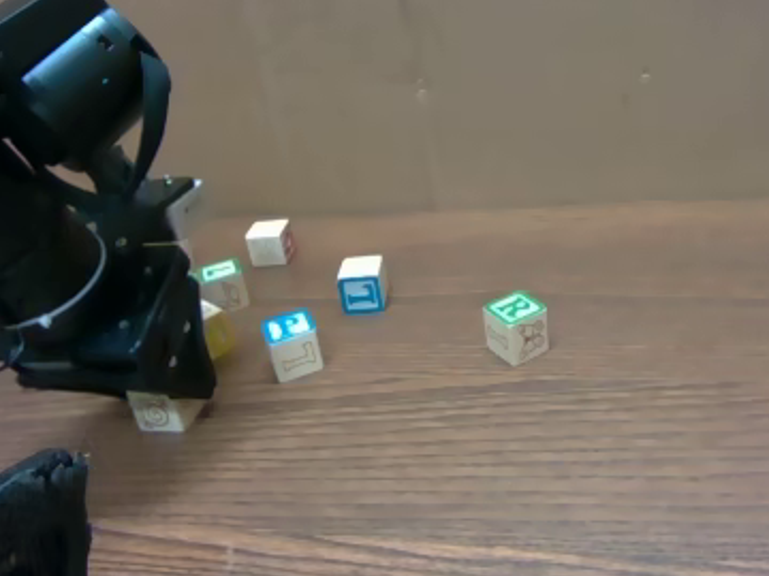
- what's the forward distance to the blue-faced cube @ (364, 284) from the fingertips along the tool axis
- Around 35.8 centimetres
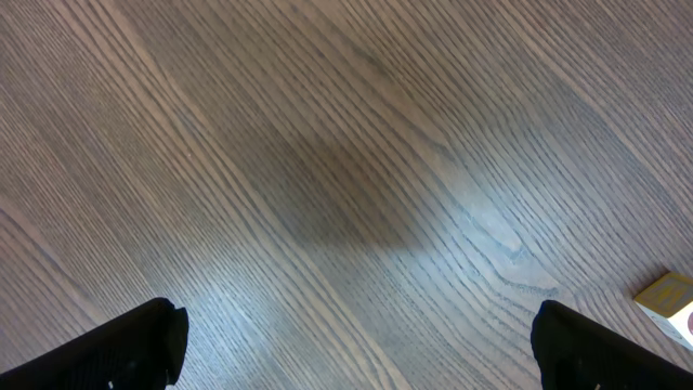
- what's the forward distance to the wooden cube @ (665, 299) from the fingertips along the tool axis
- Around 9.2 centimetres
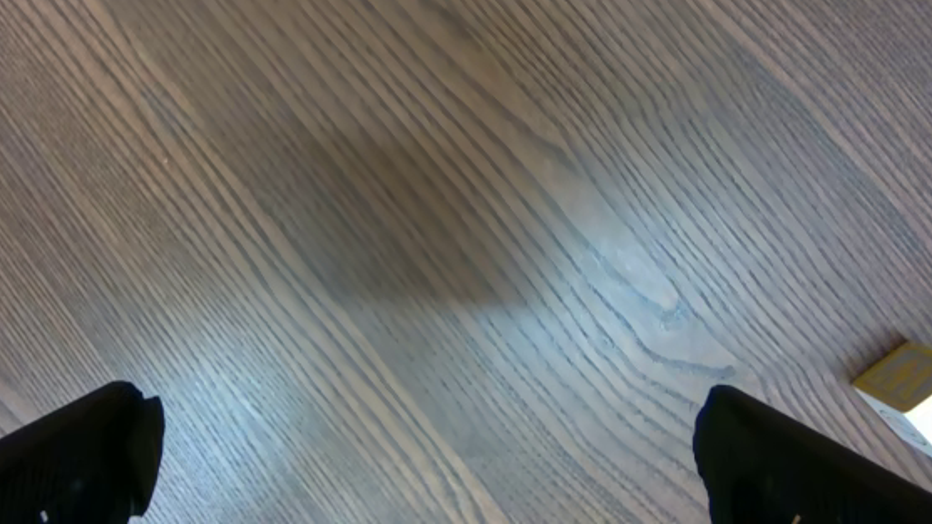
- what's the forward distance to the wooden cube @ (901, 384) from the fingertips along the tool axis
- Around 9.2 centimetres
